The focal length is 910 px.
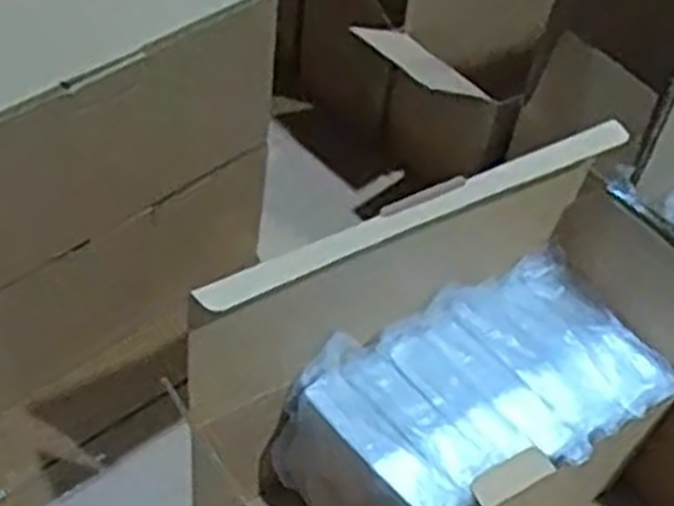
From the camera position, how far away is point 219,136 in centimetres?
48.8

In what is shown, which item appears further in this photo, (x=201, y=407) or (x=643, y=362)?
(x=643, y=362)

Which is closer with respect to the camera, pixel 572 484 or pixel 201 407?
pixel 201 407

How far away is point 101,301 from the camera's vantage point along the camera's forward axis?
19.70 inches

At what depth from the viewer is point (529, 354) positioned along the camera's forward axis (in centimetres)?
44.2

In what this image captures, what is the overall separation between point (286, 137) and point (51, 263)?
284 mm

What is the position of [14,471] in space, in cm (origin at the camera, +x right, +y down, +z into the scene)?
(-17.2, 11.6, 46.2)

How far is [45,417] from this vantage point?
1.600ft

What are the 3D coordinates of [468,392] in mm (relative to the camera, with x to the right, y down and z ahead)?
(60, 65, 430)

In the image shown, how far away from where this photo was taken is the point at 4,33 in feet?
1.42

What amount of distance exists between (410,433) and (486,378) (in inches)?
2.06

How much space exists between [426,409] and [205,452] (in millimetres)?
103

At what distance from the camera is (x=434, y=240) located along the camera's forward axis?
16.20 inches

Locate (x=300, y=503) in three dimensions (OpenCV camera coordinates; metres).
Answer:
(-0.020, 0.134, 0.477)

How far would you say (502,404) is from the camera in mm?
426

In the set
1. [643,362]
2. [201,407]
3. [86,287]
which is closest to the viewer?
[201,407]

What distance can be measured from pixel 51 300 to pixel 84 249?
34 mm

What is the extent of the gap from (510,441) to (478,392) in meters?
0.03

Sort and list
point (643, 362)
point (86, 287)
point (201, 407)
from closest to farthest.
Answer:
point (201, 407) < point (643, 362) < point (86, 287)

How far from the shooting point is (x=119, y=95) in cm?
41.8

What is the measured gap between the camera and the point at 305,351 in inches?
16.00

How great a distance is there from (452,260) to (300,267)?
0.11 m
